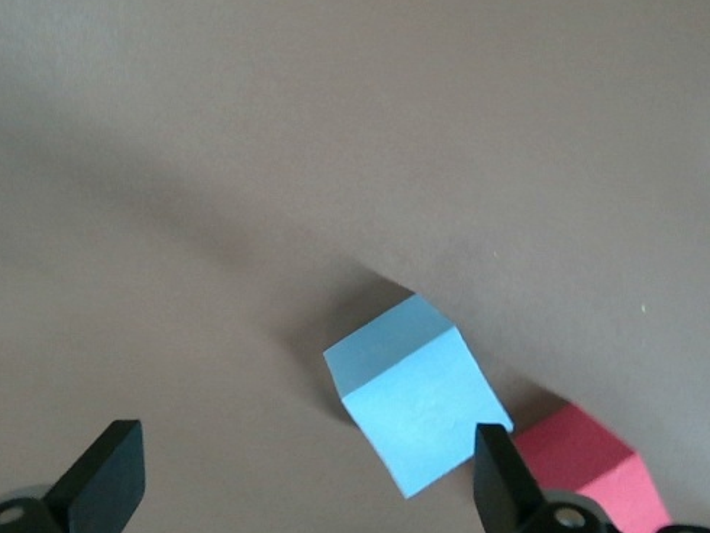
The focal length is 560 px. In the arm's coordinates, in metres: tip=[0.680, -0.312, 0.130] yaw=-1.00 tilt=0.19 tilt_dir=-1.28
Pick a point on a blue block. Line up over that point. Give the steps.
Blue block: at (412, 384)
Going straight down, the gripper lands at: (278, 326)
Error right in the image ≈ 0.055 m
Error up in the image ≈ -0.013 m
Image right, in the arm's axes = (cos(yaw), sin(yaw)) = (cos(-1.00), sin(-1.00)) = (0.540, -0.841)
Image up, in the arm's axes = (-sin(yaw), cos(yaw)) = (0.841, 0.540)
Move = error right * image right + error up * image up = 0.055 * (0.540, -0.841) + (-0.013) * (0.841, 0.540) = (0.019, -0.053) m
Target = tip + move = (0.680, -0.312) + (0.019, -0.053) = (0.699, -0.365) m
Length of the move = sqrt(0.019^2 + (-0.053)^2) = 0.056 m
Already lined up (within 0.02 m)? 0.056 >= 0.02, so no
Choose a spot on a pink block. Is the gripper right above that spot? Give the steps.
Pink block: at (573, 454)
Going straight down, the gripper lands at: (278, 326)
Error right in the image ≈ 0.152 m
Error up in the image ≈ -0.071 m
Image right, in the arm's axes = (cos(yaw), sin(yaw)) = (cos(-1.00), sin(-1.00)) = (0.540, -0.841)
Image up, in the arm's axes = (-sin(yaw), cos(yaw)) = (0.841, 0.540)
Move = error right * image right + error up * image up = 0.152 * (0.540, -0.841) + (-0.071) * (0.841, 0.540) = (0.022, -0.166) m
Target = tip + move = (0.680, -0.312) + (0.022, -0.166) = (0.702, -0.478) m
Length of the move = sqrt(0.022^2 + (-0.166)^2) = 0.167 m
Lined up (within 0.02 m)? 0.167 >= 0.02, so no
